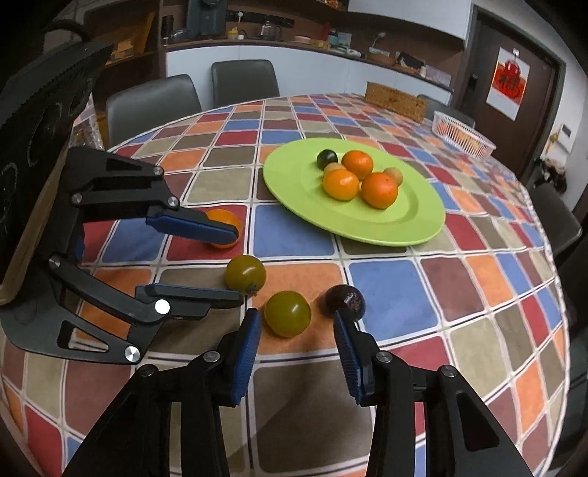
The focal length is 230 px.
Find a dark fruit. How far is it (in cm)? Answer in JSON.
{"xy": [340, 297], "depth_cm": 13.8}
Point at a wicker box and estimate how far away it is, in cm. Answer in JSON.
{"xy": [407, 105], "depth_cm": 65.2}
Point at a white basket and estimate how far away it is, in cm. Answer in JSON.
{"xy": [462, 136], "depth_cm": 51.6}
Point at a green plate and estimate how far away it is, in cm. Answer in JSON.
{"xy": [293, 176], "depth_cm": 24.2}
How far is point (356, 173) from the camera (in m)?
0.247
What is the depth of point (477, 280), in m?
0.185
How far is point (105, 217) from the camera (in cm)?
9.5
